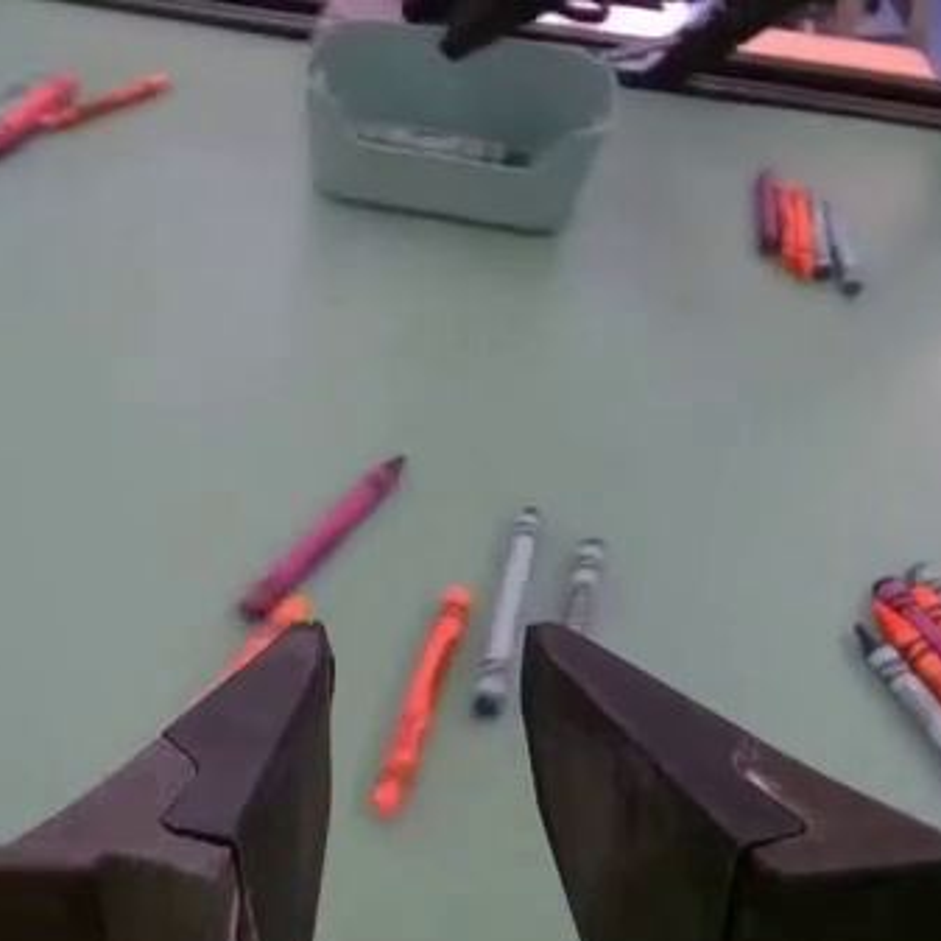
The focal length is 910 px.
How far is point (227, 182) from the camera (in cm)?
49.2
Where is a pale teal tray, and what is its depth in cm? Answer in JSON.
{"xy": [453, 127], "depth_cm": 51.7}
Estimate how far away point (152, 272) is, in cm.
43.0
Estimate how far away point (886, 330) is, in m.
0.45
